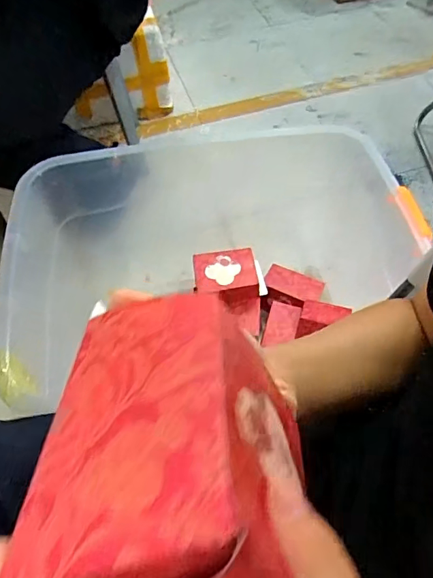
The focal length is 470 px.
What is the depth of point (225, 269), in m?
0.981
